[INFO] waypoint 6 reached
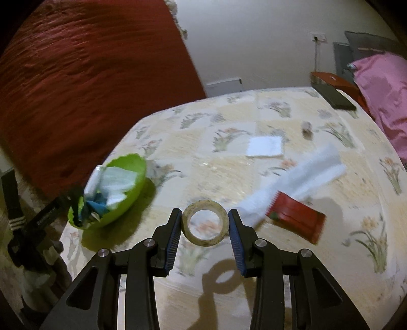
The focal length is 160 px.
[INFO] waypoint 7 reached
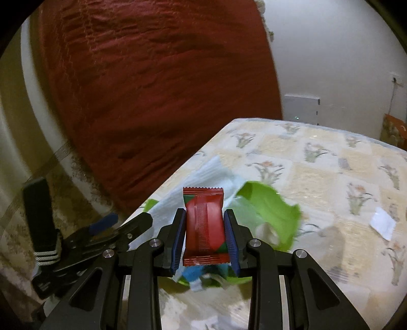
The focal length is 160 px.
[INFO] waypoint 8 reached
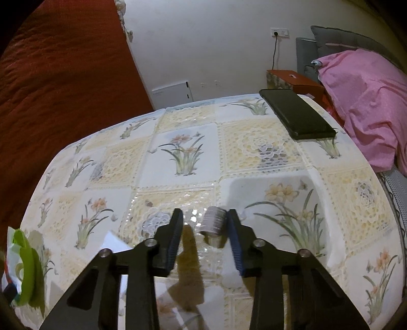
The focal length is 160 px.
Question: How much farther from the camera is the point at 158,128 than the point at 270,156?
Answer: ~0.088 m.

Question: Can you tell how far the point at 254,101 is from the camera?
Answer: ~0.253 m.

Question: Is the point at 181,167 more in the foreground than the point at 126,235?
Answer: No.

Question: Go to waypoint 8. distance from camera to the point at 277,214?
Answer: ~0.120 m.

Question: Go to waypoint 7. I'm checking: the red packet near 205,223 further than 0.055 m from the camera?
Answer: Yes.

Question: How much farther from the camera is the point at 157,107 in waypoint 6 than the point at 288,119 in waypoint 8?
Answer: 0.780 m.

